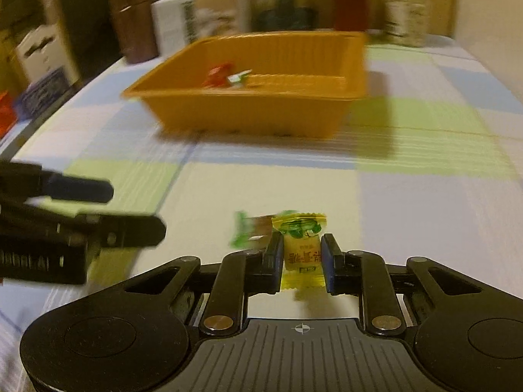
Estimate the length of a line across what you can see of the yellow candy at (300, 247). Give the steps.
Real size ≈ 3.8 cm
Edge pixels: (298, 213), (304, 286)
Apparent size = √((304 - 298)² + (286 - 213)²) = 73 px
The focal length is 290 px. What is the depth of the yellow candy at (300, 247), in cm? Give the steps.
Depth = focal length · real size / apparent size = 290 · 3.8 / 73 = 15.1 cm
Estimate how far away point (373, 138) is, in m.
0.295
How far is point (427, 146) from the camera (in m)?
0.281
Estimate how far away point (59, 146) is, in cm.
32.3
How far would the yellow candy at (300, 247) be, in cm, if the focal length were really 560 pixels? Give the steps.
Depth = focal length · real size / apparent size = 560 · 3.8 / 73 = 29.2 cm
